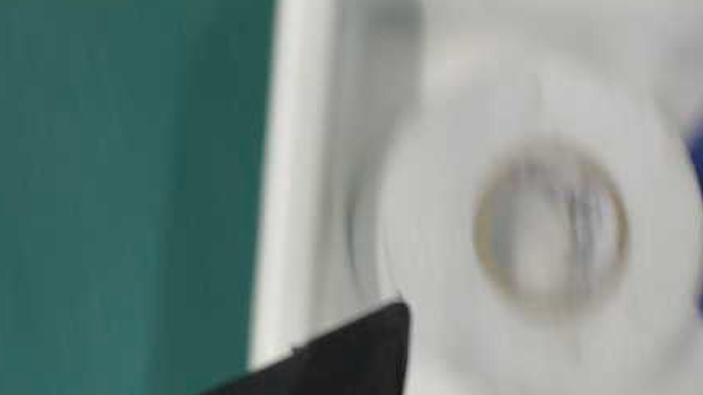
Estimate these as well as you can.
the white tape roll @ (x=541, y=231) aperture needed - 7.8 cm
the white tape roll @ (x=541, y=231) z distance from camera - 23.0 cm
